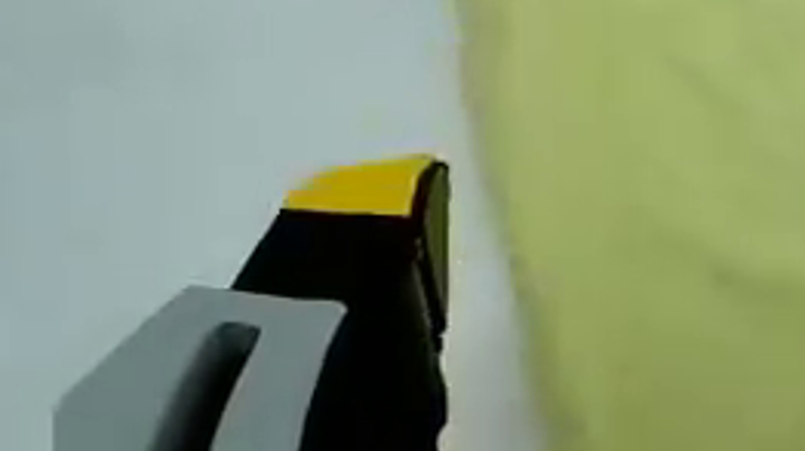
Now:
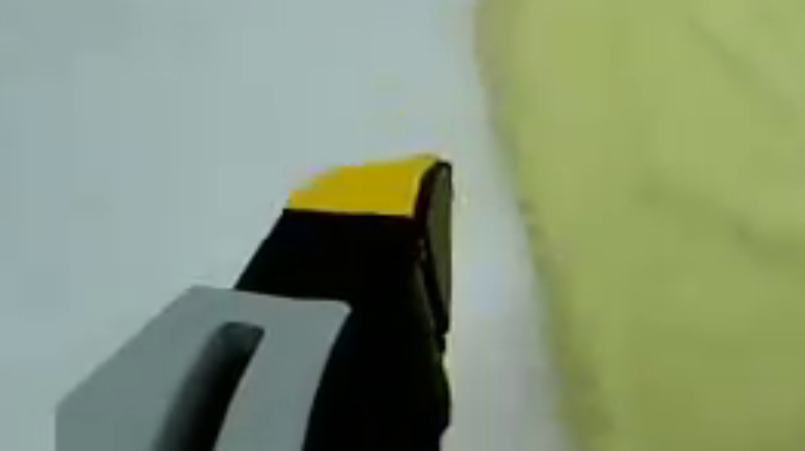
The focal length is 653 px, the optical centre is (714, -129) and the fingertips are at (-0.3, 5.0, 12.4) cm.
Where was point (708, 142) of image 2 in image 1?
[695, 181]
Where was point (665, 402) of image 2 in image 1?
[655, 442]
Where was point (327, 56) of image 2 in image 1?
[312, 91]
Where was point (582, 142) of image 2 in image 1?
[567, 181]
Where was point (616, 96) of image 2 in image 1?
[602, 135]
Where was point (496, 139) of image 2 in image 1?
[480, 177]
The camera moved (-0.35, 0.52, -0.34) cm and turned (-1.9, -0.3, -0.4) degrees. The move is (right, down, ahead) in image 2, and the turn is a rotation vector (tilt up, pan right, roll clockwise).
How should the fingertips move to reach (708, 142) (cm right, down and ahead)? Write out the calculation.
Match in image 1: (695, 181)
Lens distortion: too large to triangulate
Estimated depth ≈ 19.6 cm
Right of the camera ≈ -0.2 cm
Down from the camera ≈ 8.7 cm
Offset = (right, down, depth) − fingertips = (-0.2, 8.7, 19.6) − (-0.3, 5.0, 12.4) = (0.1, 3.7, 7.2) cm
If I closed now, would that point be between the fingertips? no
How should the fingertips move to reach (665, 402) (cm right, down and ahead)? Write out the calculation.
Match in image 1: (655, 442)
Lens distortion: too large to triangulate
Estimated depth ≈ 12.7 cm
Right of the camera ≈ -1.3 cm
Down from the camera ≈ 13.8 cm
Offset = (right, down, depth) − fingertips = (-1.3, 13.8, 12.7) − (-0.3, 5.0, 12.4) = (-1.0, 8.8, 0.3) cm
If I closed now, would that point be between the fingertips? no
